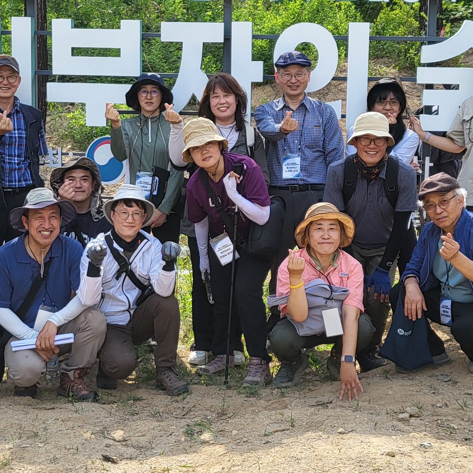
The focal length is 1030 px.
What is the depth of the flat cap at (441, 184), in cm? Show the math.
Endpoints: (417, 194), (459, 183)
Real size: about 21.3 cm
Size in pixels = sqrt((459 - 417)^2 + (194 - 183)^2) = 43 px
Distance from the camera = focal length * real size / size in pixels = 1030 * 21.3 / 43 = 510.2 cm
